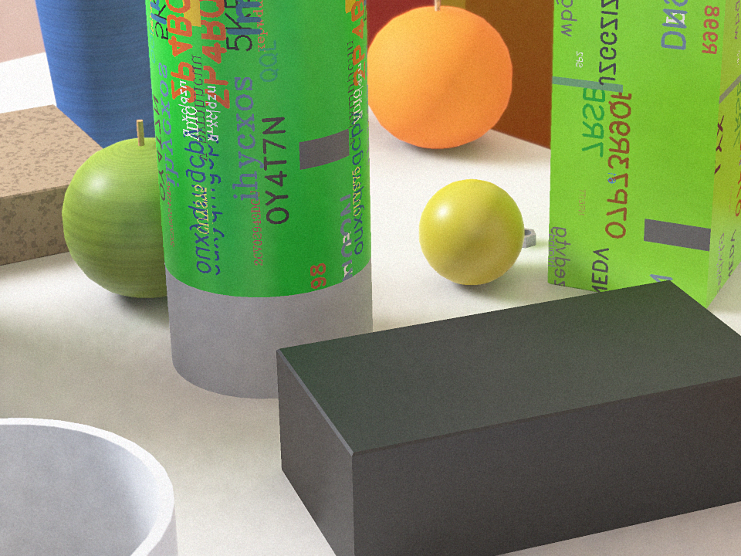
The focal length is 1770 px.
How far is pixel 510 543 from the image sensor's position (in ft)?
1.759

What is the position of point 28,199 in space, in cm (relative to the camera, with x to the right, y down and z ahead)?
(-14.3, -3.3, 74.0)

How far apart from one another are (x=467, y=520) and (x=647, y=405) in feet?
0.213

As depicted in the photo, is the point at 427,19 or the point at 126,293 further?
the point at 427,19

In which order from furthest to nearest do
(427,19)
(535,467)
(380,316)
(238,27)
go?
(427,19) > (380,316) > (238,27) > (535,467)

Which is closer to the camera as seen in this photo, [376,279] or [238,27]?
[238,27]

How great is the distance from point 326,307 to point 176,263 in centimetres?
5.6

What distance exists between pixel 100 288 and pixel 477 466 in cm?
25.2

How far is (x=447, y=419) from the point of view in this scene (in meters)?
0.521

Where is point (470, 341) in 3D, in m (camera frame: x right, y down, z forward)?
(0.032, 0.020, 0.568)

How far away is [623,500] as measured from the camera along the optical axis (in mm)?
545

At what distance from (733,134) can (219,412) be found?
0.228 meters

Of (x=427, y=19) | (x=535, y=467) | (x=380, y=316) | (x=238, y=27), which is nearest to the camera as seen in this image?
(x=535, y=467)

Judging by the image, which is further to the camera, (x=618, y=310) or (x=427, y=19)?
(x=427, y=19)

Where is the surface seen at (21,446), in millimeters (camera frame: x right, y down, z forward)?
(-83, 40, 423)

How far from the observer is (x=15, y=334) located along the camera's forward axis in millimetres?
685

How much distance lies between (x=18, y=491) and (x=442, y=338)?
0.182 metres

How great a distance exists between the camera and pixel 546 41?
2.386 m

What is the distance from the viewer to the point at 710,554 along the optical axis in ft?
1.758

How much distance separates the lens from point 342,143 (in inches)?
23.89

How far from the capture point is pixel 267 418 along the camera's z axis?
2.030ft

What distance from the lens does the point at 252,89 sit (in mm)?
585

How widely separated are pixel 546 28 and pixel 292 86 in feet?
6.006
